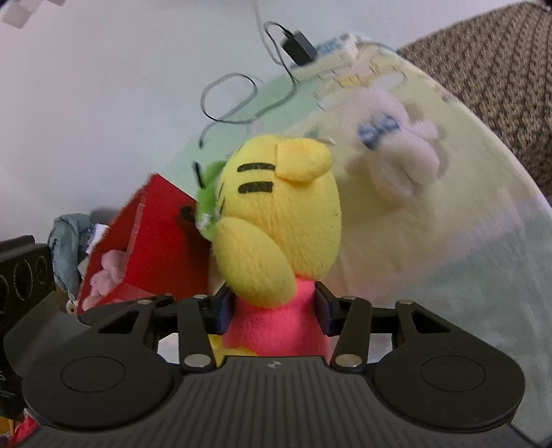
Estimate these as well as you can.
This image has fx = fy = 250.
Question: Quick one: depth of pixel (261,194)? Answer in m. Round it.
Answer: Roughly 0.12 m

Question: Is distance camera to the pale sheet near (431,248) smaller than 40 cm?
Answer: Yes

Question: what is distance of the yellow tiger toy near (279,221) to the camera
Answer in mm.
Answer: Roughly 115 mm

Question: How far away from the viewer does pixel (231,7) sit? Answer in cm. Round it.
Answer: Roughly 45 cm

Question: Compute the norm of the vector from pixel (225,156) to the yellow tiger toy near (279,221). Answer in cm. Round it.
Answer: Roughly 47 cm

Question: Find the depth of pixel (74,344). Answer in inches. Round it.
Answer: Roughly 2 in

